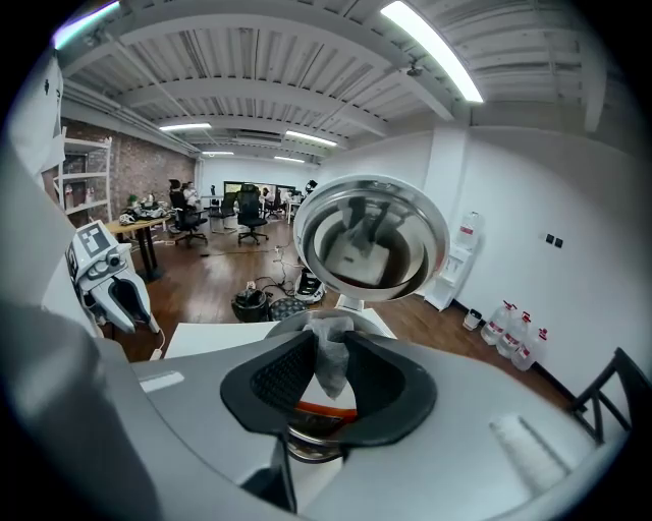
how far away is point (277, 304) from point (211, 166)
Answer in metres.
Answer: 6.16 m
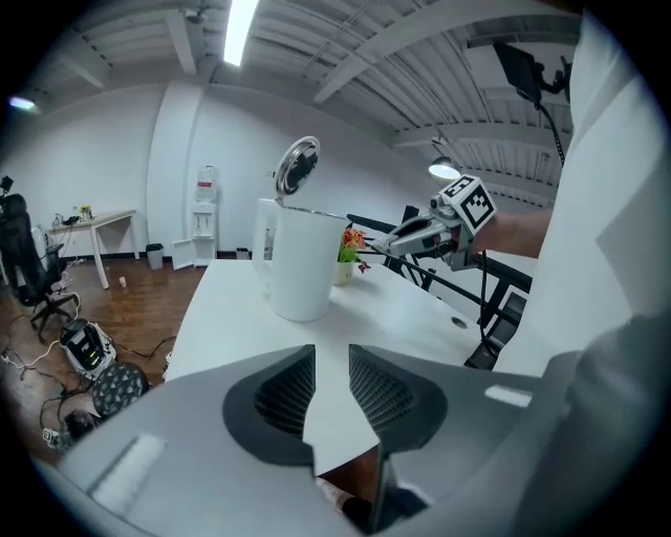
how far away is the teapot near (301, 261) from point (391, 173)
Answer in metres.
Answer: 3.78 m
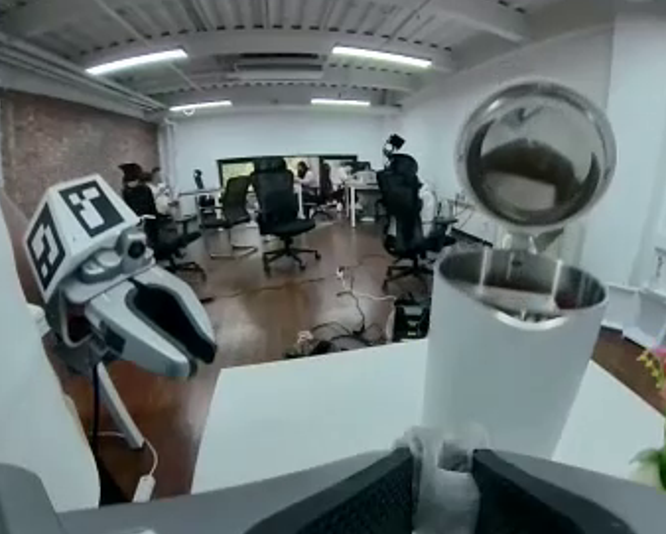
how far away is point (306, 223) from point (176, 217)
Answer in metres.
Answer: 3.11 m
